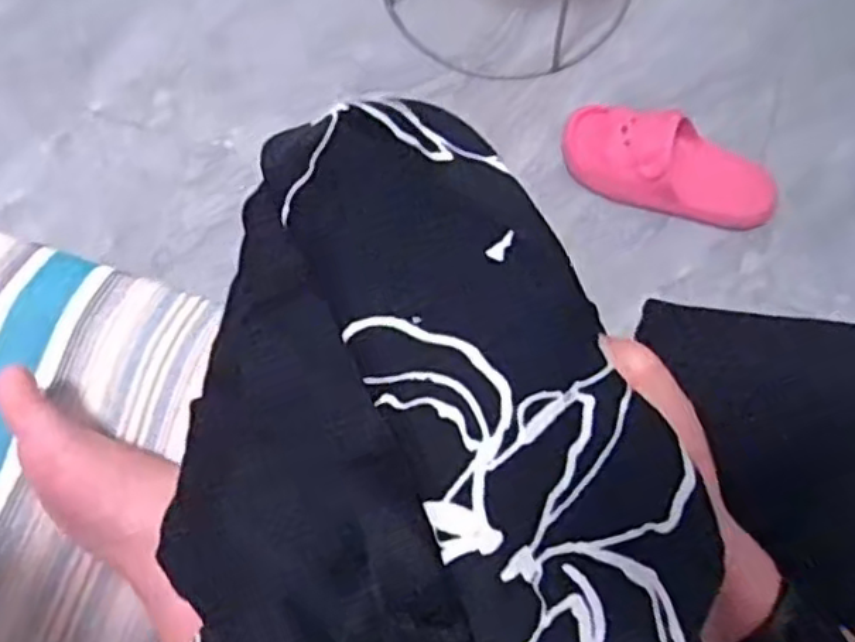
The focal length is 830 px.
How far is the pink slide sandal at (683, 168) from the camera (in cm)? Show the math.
Edges: (561, 138), (776, 189)
Physical size ~ 27.9 cm
Size in the image = sqrt((776 - 561)**2 + (189 - 138)**2) = 221 px
Distance = focal length * physical size / size in the image = 830 * 27.9 / 221 = 104.8 cm
